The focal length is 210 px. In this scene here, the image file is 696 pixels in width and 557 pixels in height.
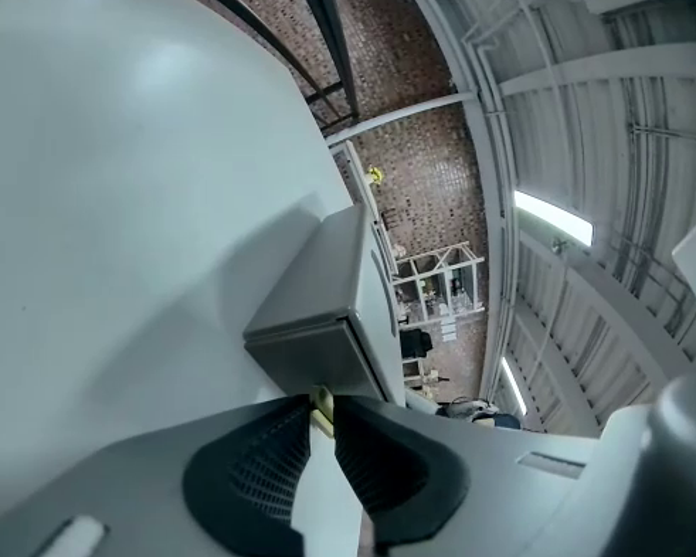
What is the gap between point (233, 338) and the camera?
94mm

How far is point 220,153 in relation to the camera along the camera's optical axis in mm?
124

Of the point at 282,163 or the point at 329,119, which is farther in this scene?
the point at 329,119

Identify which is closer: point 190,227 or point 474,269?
point 190,227

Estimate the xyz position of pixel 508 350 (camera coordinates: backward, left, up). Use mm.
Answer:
(-3851, -3377, -1435)

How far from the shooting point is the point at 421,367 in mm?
4236

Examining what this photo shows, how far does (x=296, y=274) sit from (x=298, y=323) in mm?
49

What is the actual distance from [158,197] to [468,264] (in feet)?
10.325

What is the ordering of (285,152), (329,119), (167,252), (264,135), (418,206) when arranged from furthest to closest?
(418,206) > (329,119) > (285,152) > (264,135) > (167,252)

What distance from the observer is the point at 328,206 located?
361 mm

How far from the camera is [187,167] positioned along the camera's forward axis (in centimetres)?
9.3

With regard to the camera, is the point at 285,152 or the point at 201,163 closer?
the point at 201,163

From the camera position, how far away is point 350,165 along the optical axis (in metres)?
1.784

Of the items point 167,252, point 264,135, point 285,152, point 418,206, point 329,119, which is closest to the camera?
point 167,252

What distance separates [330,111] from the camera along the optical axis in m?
2.277

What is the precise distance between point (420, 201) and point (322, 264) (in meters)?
3.162

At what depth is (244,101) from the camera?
17.9cm

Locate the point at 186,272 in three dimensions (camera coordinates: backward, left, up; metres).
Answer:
(-0.080, 0.071, 0.004)

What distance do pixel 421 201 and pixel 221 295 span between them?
3240mm

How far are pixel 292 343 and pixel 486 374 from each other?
591.7 centimetres

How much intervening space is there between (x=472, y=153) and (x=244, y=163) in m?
3.357

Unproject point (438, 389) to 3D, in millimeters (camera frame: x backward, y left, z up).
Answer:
(-4748, -2289, -2674)

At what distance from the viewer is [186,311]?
7.5 cm
